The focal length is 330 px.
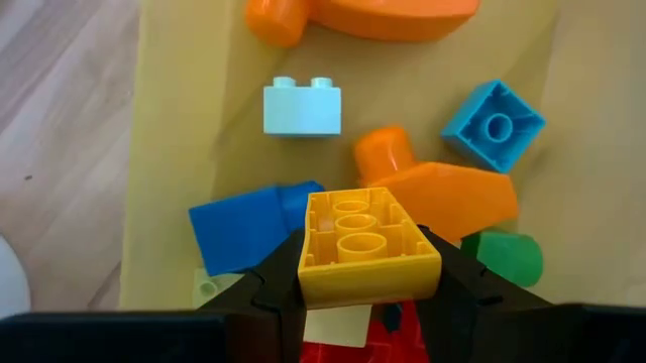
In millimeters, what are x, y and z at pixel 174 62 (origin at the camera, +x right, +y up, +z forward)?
(-77, 62, 165)

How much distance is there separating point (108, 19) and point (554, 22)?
0.23 metres

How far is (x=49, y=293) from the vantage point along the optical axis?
0.17 metres

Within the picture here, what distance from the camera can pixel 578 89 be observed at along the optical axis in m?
0.18

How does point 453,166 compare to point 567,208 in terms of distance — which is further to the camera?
point 567,208

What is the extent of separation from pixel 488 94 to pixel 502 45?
45 mm

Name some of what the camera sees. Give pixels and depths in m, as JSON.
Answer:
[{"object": "yellow tray", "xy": [167, 152], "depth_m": 0.170}, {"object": "yellow block", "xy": [358, 242], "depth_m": 0.084}]

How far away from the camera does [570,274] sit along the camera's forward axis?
0.623ft

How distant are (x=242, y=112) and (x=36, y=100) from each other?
0.340 feet

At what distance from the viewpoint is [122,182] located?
170 millimetres

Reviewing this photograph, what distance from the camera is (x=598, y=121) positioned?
0.593 feet

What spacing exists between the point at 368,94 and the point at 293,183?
0.06 metres

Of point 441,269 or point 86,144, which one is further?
point 86,144

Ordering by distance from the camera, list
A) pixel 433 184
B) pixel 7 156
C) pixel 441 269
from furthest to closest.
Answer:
pixel 7 156 → pixel 433 184 → pixel 441 269

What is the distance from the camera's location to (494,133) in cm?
15.7

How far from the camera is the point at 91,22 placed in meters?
0.16

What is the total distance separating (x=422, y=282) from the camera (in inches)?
2.92

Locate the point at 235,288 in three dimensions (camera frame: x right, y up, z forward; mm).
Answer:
(-18, -21, 66)
